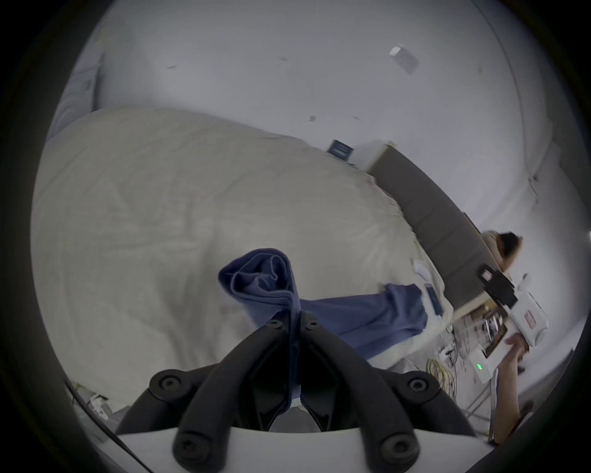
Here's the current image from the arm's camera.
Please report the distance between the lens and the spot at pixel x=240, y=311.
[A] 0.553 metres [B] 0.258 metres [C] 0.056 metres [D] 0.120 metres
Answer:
B
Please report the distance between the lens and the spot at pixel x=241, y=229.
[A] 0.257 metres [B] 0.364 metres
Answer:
B
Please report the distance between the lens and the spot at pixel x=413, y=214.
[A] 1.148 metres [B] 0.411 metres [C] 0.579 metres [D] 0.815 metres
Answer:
D
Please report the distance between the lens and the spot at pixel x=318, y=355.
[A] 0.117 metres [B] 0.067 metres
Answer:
B
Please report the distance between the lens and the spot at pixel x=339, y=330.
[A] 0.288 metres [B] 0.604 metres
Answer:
A
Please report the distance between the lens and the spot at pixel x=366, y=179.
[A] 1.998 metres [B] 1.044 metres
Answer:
B
